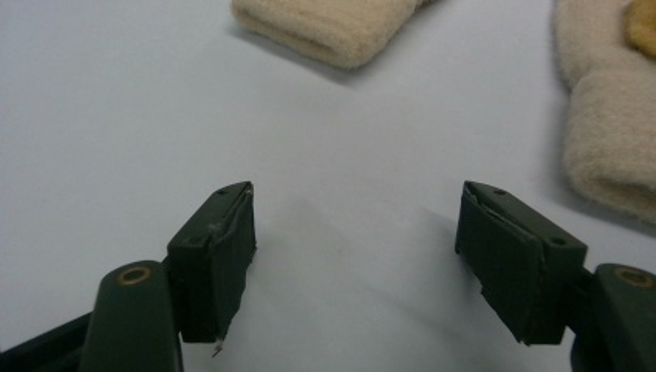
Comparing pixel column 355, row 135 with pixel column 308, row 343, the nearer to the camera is pixel column 308, row 343.
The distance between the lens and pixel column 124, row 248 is 112 mm.
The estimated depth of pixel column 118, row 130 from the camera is 137 mm.
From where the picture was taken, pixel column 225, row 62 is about 156 mm away.
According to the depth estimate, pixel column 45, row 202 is 121 mm from the camera.
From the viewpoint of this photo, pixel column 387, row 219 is 115 mm away.
